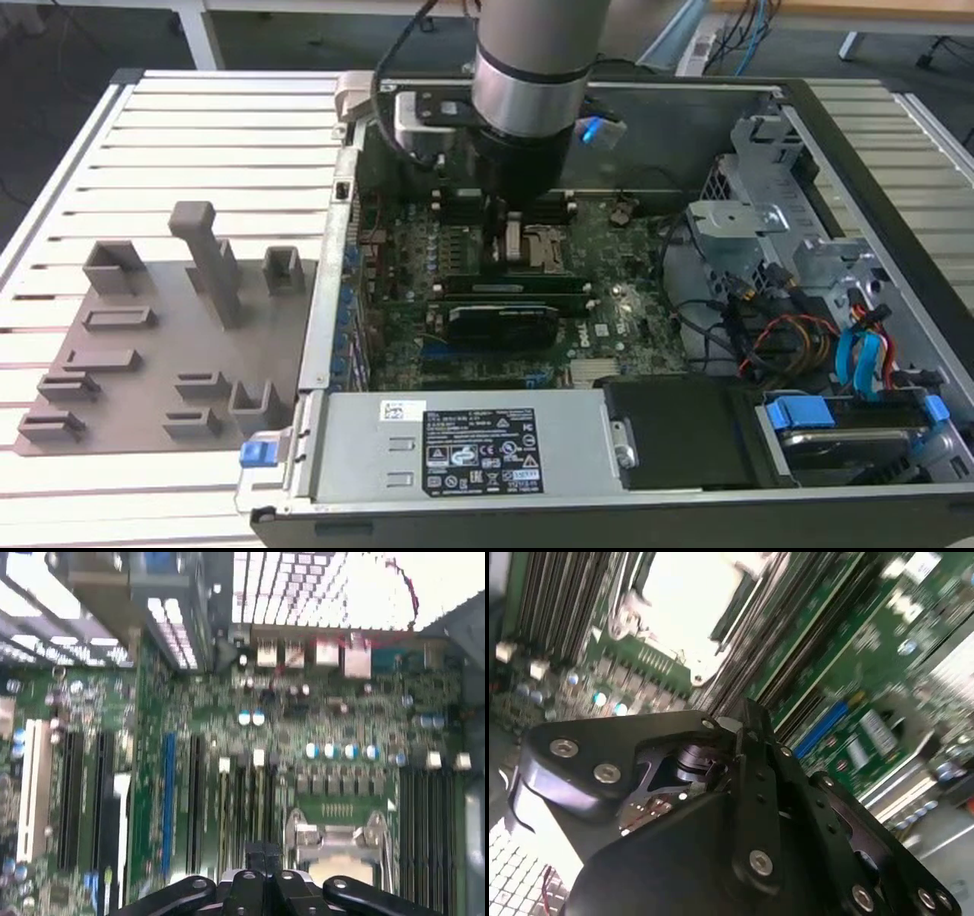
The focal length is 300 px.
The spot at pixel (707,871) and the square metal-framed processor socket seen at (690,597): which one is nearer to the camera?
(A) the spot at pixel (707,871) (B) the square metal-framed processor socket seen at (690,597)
A
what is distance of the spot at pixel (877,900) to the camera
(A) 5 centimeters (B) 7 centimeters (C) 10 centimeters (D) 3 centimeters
B
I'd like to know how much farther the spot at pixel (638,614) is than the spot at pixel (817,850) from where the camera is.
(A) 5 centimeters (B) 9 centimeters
B
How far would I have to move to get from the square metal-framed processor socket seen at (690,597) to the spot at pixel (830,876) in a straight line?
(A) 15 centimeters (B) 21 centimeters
A
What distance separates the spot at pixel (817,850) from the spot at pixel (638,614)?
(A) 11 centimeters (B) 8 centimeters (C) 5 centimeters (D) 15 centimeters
D
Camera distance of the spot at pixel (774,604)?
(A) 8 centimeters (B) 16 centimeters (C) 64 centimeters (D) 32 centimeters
B
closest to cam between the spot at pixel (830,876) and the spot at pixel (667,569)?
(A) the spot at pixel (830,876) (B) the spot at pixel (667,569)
A
